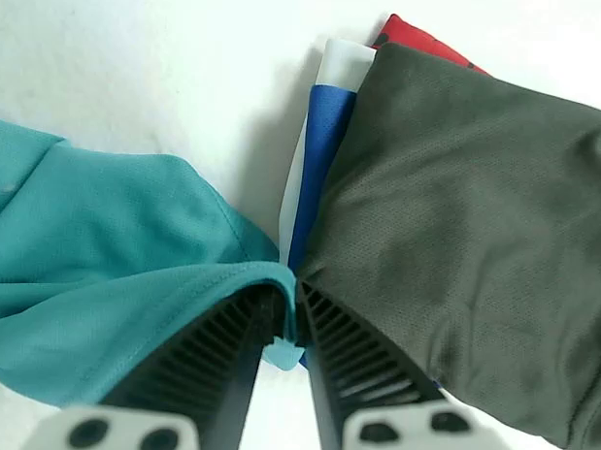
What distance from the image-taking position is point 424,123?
18.5 cm

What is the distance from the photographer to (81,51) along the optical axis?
0.707 ft

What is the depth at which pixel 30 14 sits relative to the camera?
0.21 m

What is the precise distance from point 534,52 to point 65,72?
10.65 inches

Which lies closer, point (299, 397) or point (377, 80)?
point (377, 80)

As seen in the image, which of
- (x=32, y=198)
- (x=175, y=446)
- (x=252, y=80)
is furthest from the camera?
(x=252, y=80)

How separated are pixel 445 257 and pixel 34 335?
0.506ft

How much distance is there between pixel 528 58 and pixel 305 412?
254 millimetres

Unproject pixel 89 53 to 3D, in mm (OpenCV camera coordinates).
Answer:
(-102, -83, 216)

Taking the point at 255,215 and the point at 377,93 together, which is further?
the point at 255,215

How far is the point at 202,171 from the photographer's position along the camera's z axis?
22.9cm

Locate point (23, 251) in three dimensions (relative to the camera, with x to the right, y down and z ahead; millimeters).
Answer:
(-117, 11, 188)

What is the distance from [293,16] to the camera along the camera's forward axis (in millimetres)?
240

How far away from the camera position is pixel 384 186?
0.576 ft

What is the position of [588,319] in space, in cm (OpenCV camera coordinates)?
(12.7, 4.2, 19.0)

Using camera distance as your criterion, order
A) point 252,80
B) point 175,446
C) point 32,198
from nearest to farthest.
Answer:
point 175,446 → point 32,198 → point 252,80

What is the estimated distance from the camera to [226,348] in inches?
3.94

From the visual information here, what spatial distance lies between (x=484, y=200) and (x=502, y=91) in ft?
0.17

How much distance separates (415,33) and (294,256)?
5.63 inches

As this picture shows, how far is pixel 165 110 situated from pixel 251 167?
0.05m

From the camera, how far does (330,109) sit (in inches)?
7.86

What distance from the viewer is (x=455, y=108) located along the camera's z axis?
0.19 m

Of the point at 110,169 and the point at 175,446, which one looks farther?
the point at 110,169
